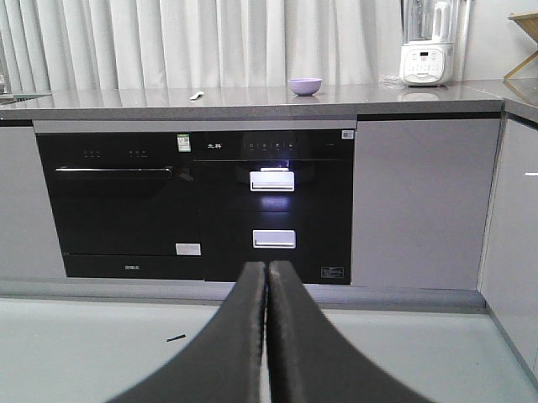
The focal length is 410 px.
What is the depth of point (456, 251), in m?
1.520
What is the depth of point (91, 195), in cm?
160.1
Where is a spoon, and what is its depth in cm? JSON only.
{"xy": [197, 96], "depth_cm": 168.2}
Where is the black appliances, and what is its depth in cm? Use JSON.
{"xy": [118, 210], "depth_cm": 161.5}
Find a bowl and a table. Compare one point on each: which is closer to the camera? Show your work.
Bowl: at (304, 85), depth ~ 154.5 cm
Table: at (403, 102), depth ~ 135.0 cm
Compare the depths: 135.0 < 154.5
Answer: table
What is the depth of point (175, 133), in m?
1.483
